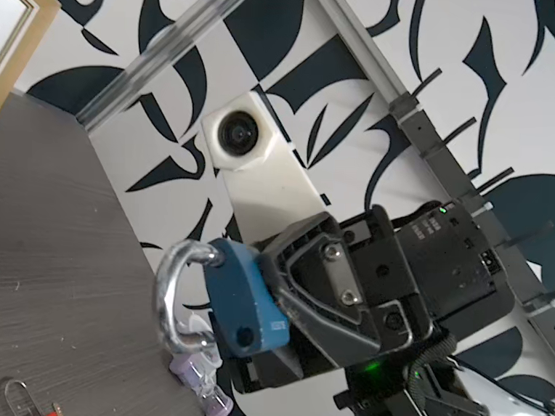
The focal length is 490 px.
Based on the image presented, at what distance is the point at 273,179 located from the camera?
263mm

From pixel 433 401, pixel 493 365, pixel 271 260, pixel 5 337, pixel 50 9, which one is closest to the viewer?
pixel 271 260

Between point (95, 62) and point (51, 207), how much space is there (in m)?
0.31

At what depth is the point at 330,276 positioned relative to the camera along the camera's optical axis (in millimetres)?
229

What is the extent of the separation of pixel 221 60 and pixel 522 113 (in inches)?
17.54

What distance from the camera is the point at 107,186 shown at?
800 millimetres

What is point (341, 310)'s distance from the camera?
218mm

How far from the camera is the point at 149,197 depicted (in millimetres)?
871

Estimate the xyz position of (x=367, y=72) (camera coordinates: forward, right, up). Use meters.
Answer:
(0.795, 0.119, 0.181)

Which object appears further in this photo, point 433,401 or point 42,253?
point 42,253

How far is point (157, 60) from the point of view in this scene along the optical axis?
0.88 metres

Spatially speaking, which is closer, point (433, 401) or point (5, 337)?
point (433, 401)

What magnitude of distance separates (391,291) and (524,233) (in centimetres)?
56.6

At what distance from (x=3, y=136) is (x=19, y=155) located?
30 millimetres

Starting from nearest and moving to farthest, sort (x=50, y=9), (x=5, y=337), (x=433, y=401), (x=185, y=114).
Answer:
(x=433, y=401) → (x=5, y=337) → (x=50, y=9) → (x=185, y=114)

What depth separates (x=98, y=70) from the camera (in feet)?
2.77

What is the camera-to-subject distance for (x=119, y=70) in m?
0.88

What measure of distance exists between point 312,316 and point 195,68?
2.478 ft

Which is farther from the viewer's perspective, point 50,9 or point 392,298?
point 50,9

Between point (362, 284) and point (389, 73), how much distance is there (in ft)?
1.93

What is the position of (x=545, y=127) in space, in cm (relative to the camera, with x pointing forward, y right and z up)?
(75.3, 33.4, 9.0)

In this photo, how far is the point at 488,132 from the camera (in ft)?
2.52

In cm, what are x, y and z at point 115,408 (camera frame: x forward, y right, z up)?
(50.4, -18.1, -21.1)
